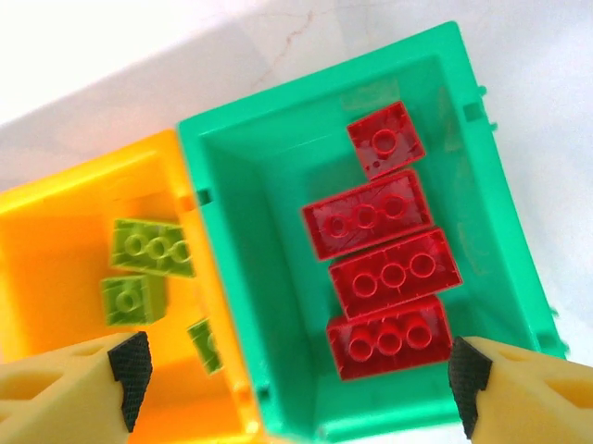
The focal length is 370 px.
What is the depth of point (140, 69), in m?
0.246
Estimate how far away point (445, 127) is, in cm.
15.5
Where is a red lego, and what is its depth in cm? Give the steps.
Location: (385, 139)
Edge pixels: (357, 153), (413, 128)
Apparent size = √((413 − 357)² + (153 − 128)²) = 61 px
Physical size ≈ 3.2 cm
Depth = focal length × physical size / apparent size = 370 × 3.2 / 61 = 19.4 cm
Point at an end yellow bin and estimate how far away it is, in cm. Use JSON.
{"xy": [56, 219], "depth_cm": 20.9}
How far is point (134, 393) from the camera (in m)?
0.087
